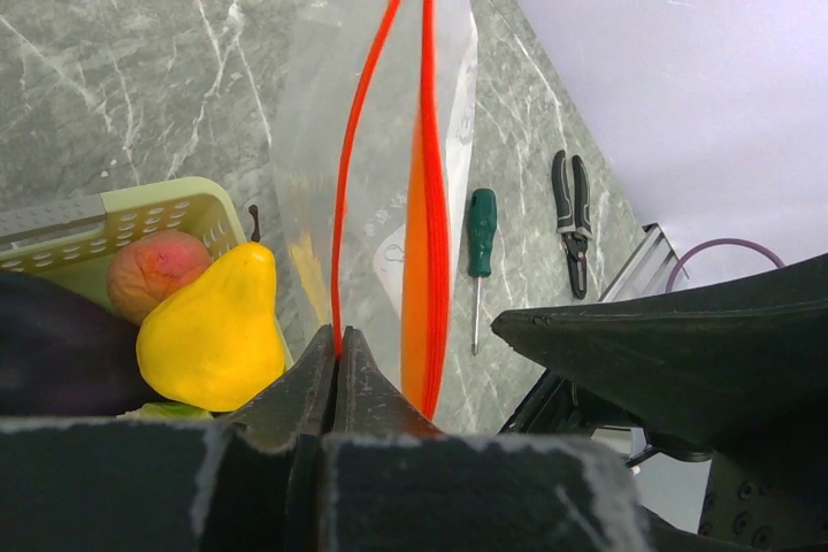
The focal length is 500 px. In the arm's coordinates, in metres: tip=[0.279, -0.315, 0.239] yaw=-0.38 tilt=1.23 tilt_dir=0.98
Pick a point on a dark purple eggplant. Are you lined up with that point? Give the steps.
Dark purple eggplant: at (18, 351)
Spot straight below the gripper: (236, 367)
Error right in the picture ≈ -0.092 m
Error up in the picture ≈ 0.005 m
Picture right, in the arm's axes = (cos(yaw), sin(yaw)) = (cos(-0.38), sin(-0.38)) = (0.929, -0.371)
Picture up, in the arm's axes = (-sin(yaw), cos(yaw)) = (0.371, 0.929)
Move = error right * picture right + error up * picture up = -0.092 * (0.929, -0.371) + 0.005 * (0.371, 0.929) = (-0.084, 0.039) m
Goal = tip + move = (0.279, -0.315) + (-0.084, 0.039) = (0.195, -0.276) m
Length of the move = sqrt((-0.084)^2 + 0.039^2) = 0.093 m
Lined up (within 0.02 m)? 0.093 >= 0.02, so no
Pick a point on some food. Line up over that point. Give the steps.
Food: at (208, 347)
Spot straight below the gripper: (236, 367)
Error right in the picture ≈ -0.014 m
Error up in the picture ≈ 0.008 m
Picture right, in the arm's axes = (cos(yaw), sin(yaw)) = (cos(-0.38), sin(-0.38)) = (0.929, -0.371)
Picture up, in the arm's axes = (-sin(yaw), cos(yaw)) = (0.371, 0.929)
Move = error right * picture right + error up * picture up = -0.014 * (0.929, -0.371) + 0.008 * (0.371, 0.929) = (-0.010, 0.013) m
Goal = tip + move = (0.279, -0.315) + (-0.010, 0.013) = (0.269, -0.302) m
Length of the move = sqrt((-0.010)^2 + 0.013^2) = 0.016 m
Lined up to begin with (within 0.02 m)? 0.016 < 0.02, so yes
